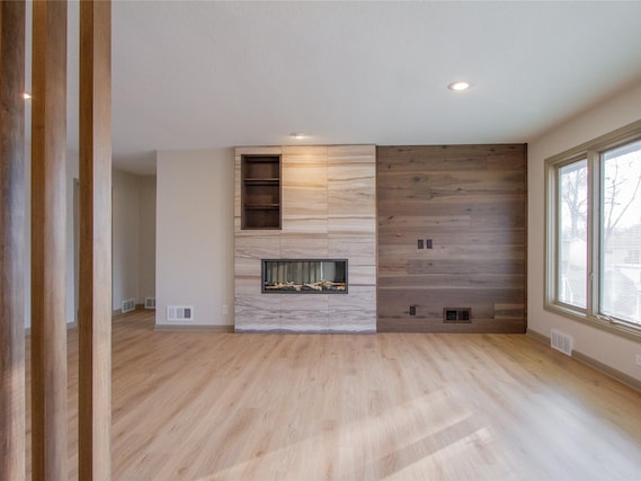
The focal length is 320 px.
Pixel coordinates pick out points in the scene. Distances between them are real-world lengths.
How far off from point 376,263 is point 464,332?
1.52 meters

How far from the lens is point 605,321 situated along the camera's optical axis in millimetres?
2940

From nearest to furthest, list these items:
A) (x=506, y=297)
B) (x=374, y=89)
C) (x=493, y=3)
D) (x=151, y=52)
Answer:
(x=493, y=3) < (x=151, y=52) < (x=374, y=89) < (x=506, y=297)

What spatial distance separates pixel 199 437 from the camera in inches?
80.3

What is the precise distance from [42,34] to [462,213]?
4.33 metres

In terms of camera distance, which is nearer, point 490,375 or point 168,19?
point 168,19

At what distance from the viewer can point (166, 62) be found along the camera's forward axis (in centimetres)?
235

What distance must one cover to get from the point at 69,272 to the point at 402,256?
181 inches

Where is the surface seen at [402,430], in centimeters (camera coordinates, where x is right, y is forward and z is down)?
(53, 207, 122)

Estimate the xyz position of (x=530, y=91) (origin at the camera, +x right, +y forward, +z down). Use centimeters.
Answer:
(180, 272, -128)

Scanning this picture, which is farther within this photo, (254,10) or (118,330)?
(118,330)

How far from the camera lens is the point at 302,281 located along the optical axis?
4.60 meters

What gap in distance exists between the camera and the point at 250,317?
4.47m

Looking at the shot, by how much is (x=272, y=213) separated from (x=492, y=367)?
3.30m

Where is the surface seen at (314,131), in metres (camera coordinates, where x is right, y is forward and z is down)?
(-0.06, 3.82, -1.29)

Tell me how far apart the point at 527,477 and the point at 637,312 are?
2.01 m

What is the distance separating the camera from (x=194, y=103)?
3.05 metres

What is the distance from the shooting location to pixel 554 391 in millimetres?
2571

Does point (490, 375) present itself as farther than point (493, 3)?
Yes

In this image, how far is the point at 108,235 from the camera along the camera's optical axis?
1218mm

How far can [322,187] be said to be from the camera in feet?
14.5

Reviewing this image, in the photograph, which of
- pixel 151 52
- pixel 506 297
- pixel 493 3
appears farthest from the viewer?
pixel 506 297

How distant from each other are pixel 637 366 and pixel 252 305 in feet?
13.1
